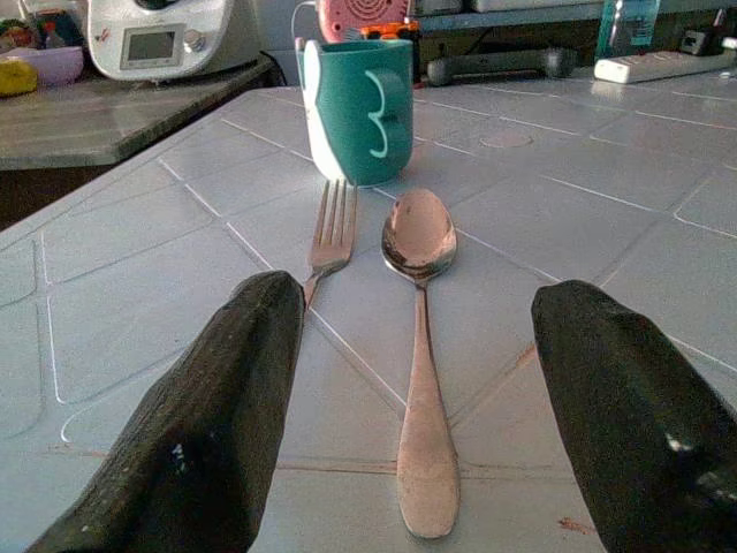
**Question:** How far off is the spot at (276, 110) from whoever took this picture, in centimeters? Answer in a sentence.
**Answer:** In camera coordinates, the spot at (276, 110) has a depth of 62.6 centimeters.

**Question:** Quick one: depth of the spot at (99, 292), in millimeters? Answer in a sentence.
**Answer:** The spot at (99, 292) has a depth from the camera of 248 millimeters.

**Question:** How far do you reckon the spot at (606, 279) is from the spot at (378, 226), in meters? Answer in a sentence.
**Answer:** A straight line from the spot at (606, 279) to the spot at (378, 226) would be 0.131 meters long.

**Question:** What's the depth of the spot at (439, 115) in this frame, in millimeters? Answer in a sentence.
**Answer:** From the viewpoint of this photo, the spot at (439, 115) is 517 millimeters away.

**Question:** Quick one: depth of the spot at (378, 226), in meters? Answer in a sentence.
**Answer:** The spot at (378, 226) appears at a camera distance of 0.290 meters.

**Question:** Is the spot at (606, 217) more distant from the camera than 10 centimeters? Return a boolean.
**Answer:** true

